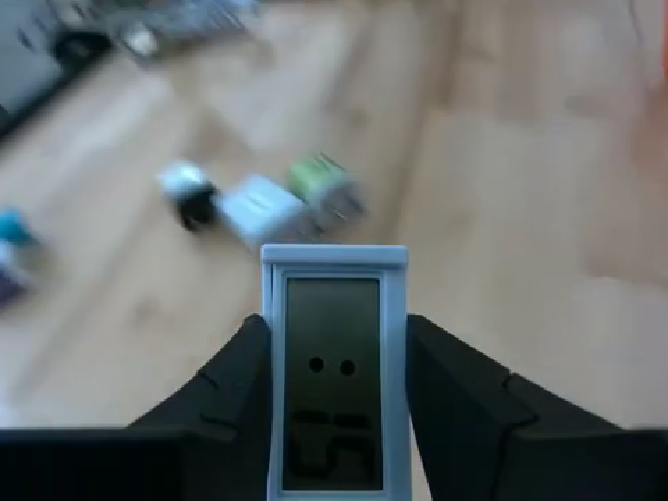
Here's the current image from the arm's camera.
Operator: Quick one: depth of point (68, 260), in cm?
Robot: 28.6 cm
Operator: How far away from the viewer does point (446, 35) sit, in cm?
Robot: 41.2 cm
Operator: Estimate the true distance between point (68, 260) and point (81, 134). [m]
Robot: 0.183 m
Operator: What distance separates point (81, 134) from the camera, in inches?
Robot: 16.2 in
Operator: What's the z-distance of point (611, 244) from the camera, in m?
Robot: 0.225 m
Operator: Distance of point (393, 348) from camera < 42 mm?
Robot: no
